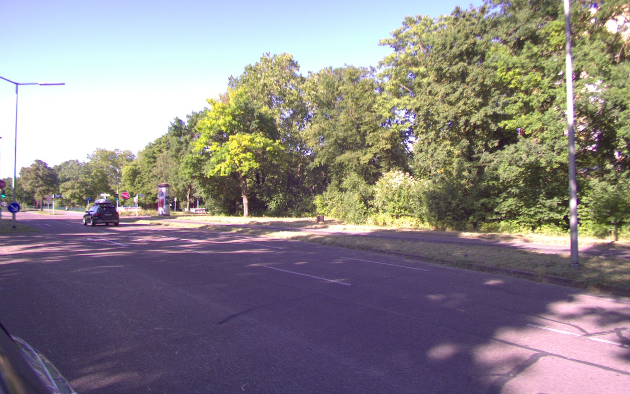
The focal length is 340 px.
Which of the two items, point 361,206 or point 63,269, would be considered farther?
point 361,206

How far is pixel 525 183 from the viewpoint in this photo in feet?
51.9

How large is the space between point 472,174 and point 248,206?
68.4 feet

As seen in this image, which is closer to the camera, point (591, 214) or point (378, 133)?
point (591, 214)

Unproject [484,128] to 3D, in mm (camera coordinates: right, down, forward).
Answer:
(9304, -3660, 18681)

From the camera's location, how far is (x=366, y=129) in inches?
1145

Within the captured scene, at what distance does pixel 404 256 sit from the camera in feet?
37.1

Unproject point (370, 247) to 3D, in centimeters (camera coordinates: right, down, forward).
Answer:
(207, 183, 1272)

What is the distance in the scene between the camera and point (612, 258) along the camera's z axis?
9624 millimetres

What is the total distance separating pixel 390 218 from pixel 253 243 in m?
10.2

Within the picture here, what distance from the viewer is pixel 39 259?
9.52 metres

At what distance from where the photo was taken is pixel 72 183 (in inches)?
2943

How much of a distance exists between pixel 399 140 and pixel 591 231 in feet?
56.7

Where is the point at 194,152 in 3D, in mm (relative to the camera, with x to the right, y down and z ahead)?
(-11942, -4335, 33341)

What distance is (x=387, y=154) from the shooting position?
32.0m

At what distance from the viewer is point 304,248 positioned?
13316 millimetres

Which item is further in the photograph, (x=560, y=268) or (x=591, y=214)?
(x=591, y=214)

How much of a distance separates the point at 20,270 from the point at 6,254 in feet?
13.4

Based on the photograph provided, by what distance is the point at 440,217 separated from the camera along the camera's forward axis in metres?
18.0

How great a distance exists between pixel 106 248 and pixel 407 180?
754 inches

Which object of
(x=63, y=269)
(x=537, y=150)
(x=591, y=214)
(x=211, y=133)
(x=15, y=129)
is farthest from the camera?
(x=211, y=133)

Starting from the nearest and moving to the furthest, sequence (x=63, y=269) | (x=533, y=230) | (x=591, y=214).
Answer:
(x=63, y=269)
(x=591, y=214)
(x=533, y=230)

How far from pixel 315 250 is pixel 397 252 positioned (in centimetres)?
302
